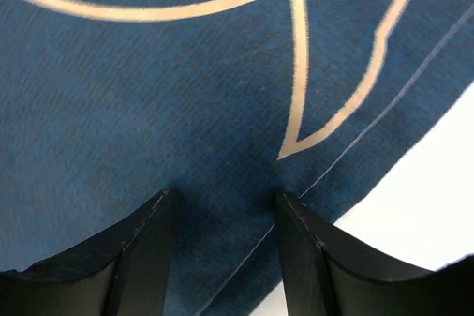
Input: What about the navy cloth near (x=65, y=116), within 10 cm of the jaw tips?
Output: Yes.
